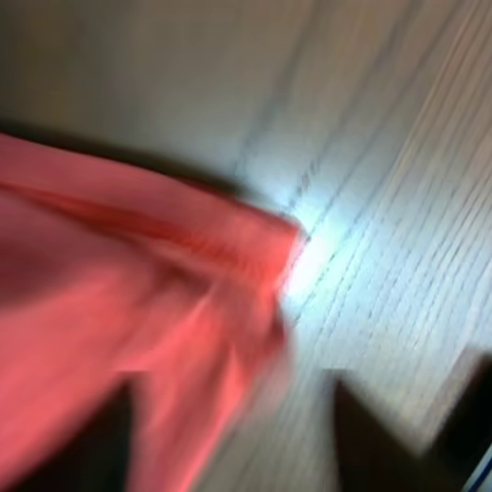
In the tool frame, what's the up-or-down component of the offset to the orange fabric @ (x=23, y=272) from the tool axis? In centimeters, please. Leave out the unit. Use signs: + is up.
1.6

State whether the orange fabric appears left or right of the gripper.
left

From this vantage point, how far off is the orange fabric? In centimeters, please. Leave out the unit.
11.6

